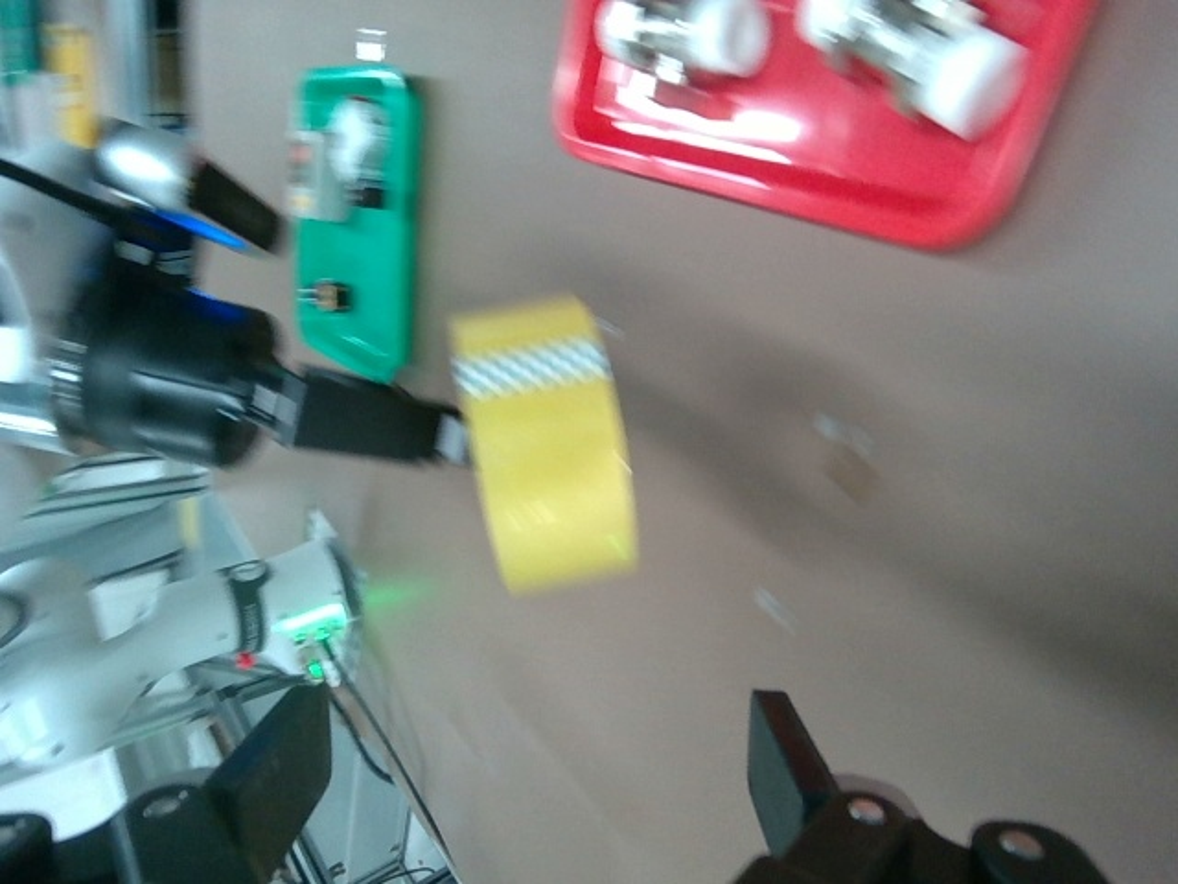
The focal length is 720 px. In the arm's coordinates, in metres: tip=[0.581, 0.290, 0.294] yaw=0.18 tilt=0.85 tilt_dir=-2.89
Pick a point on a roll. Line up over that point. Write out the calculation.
Roll: at (543, 444)
Going straight down, the gripper lands at: (1004, 489)
Offset right in the picture ~ -0.085 m
Offset up in the picture ~ 0.042 m
Picture right, in the arm's axes = (cos(yaw), sin(yaw)) = (cos(0.18), sin(0.18)) = (0.984, 0.179)
Picture up, in the arm's axes = (-sin(yaw), cos(yaw)) = (-0.179, 0.984)
Move = offset right * picture right + offset up * picture up = -0.085 * (0.984, 0.179) + 0.042 * (-0.179, 0.984) = (-0.091, 0.026) m
Goal = tip + move = (0.581, 0.290) + (-0.091, 0.026) = (0.490, 0.316) m
Length of the move = sqrt((-0.091)**2 + 0.026**2) = 0.095 m
Lined up before the move (within 0.02 m)? 0.095 >= 0.02, so no
